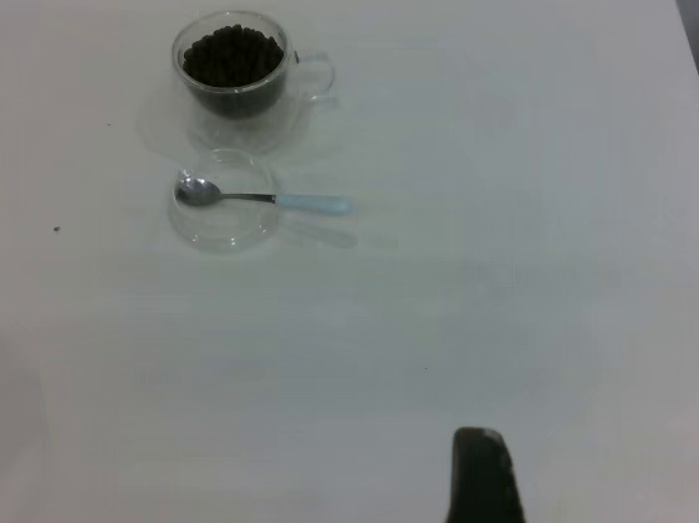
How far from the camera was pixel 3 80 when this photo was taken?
64.4 centimetres

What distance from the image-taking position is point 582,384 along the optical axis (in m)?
0.49

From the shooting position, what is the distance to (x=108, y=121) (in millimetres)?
619

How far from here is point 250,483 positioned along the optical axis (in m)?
0.46

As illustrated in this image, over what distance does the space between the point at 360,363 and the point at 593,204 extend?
218 mm

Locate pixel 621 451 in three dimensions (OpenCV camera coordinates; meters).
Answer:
(0.168, 0.118, 0.468)

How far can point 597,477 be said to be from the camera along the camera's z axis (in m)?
0.46

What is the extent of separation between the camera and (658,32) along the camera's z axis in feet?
2.18

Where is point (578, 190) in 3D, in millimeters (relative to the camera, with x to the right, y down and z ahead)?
(173, -54, 575)

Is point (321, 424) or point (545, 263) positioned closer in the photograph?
point (321, 424)

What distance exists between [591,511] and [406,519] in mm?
110

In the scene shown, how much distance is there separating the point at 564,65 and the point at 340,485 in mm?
401

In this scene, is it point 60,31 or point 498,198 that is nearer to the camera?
point 498,198

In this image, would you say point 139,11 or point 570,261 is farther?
point 139,11

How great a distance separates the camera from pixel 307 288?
534mm

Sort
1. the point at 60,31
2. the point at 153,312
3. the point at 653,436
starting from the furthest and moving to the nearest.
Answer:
the point at 60,31 > the point at 153,312 > the point at 653,436

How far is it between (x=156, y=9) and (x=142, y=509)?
44.6 centimetres

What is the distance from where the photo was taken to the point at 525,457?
18.38 inches

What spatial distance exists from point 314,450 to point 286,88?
313mm

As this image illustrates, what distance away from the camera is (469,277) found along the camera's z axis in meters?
0.54

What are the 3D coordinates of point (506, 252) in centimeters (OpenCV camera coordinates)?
(11.4, -0.6, 54.6)

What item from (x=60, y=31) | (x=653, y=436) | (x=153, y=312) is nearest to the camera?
(x=653, y=436)

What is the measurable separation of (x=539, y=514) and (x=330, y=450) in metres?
0.13
